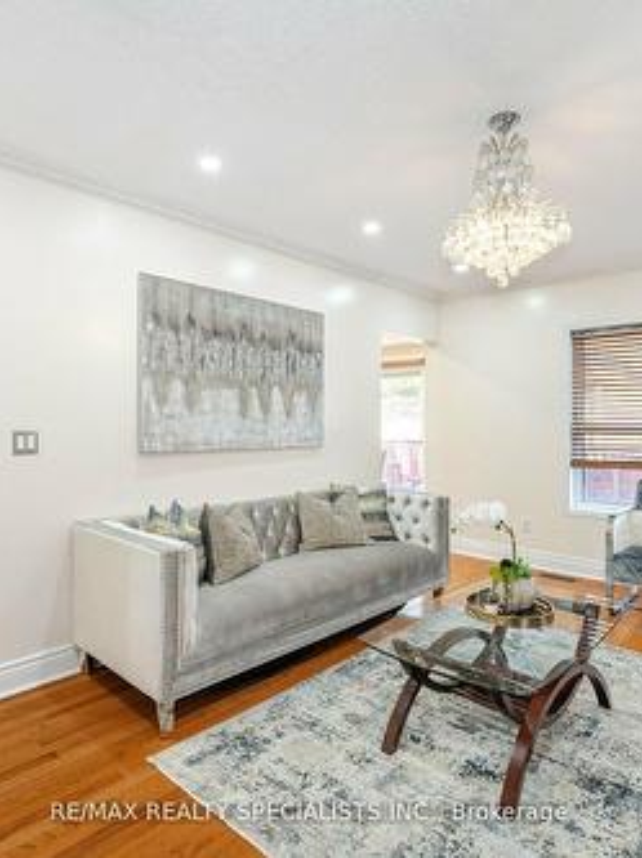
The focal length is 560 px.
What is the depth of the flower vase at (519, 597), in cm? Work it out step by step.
Edges: (497, 594), (537, 594)
Physical size ≈ 17.9 cm
Size in pixels = 537 − 497 = 40 px
Distance = focal length × physical size / size in pixels = 560 × 17.9 / 40 = 250.6 cm
